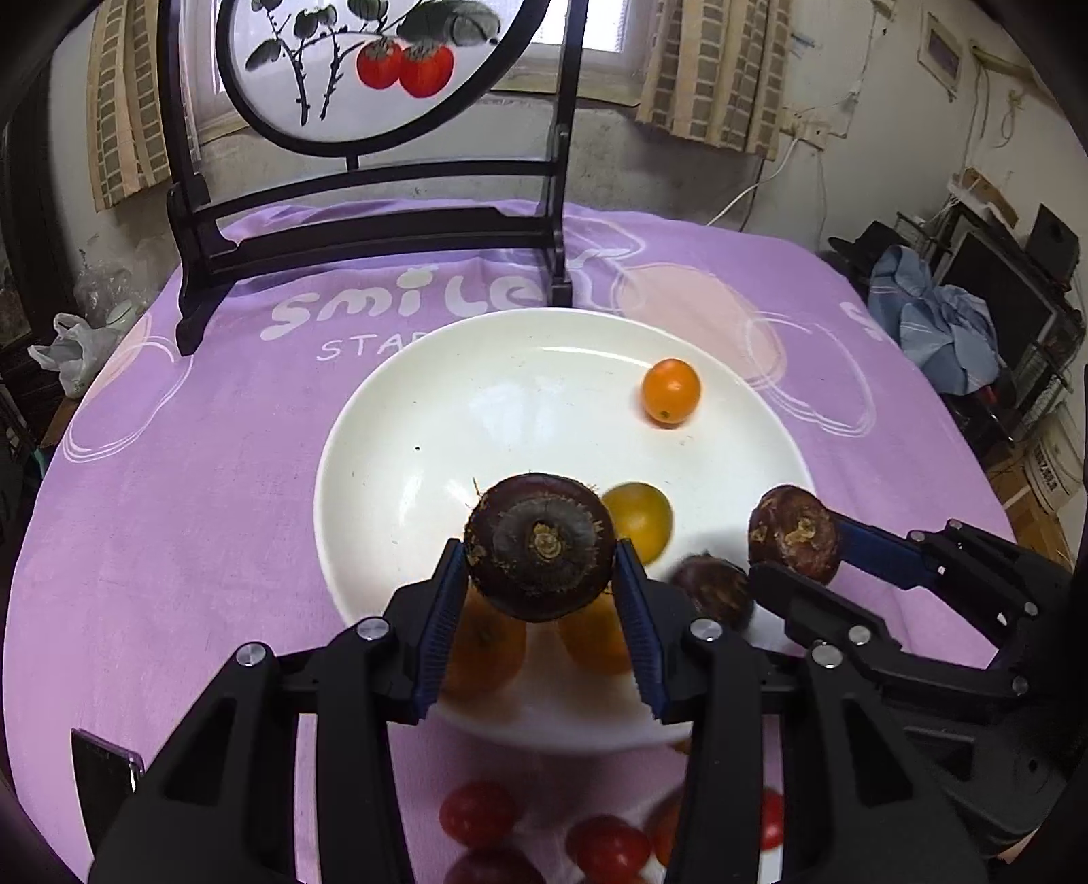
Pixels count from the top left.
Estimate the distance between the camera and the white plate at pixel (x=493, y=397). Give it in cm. Somewhere near 25.0 cm.
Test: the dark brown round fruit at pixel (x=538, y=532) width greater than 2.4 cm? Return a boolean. true
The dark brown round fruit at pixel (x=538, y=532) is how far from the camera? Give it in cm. About 11.1 cm.
